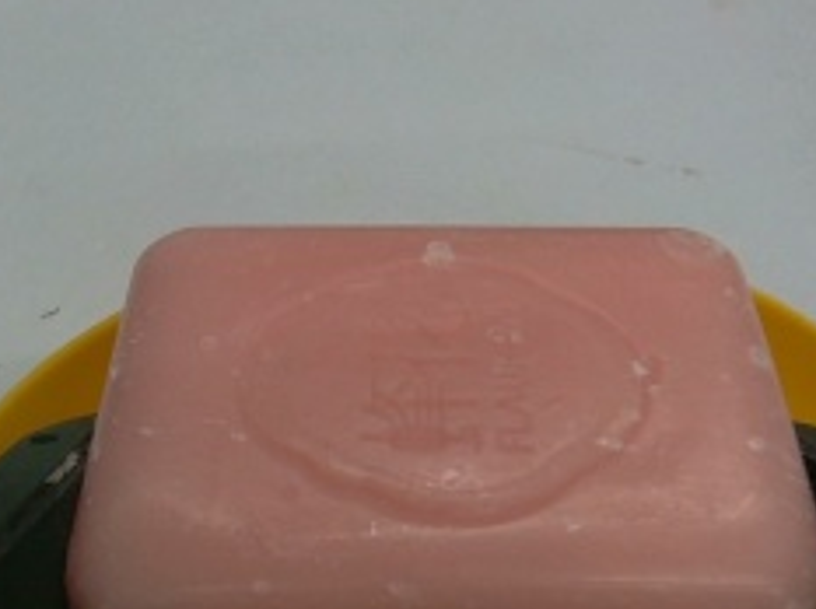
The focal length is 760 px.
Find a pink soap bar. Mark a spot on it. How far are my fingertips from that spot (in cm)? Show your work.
Where the fingertips would meet: pixel (422, 463), depth ≈ 11.4 cm
Pink soap bar: pixel (446, 470), depth ≈ 7.3 cm
Ahead = object depth - fingertip depth = 7.3 - 11.4 = -4.1 cm
Right of the fingertips ≈ -0.1 cm
Down from the fingertips ≈ -0.2 cm
Straight-line distance = √(ahead² + right² + down²) = √((-4.1)² + (-0.1)² + (-0.2)²) = 4.1 cm
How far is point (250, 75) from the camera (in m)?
0.20
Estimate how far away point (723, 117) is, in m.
0.20
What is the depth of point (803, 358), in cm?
11.0
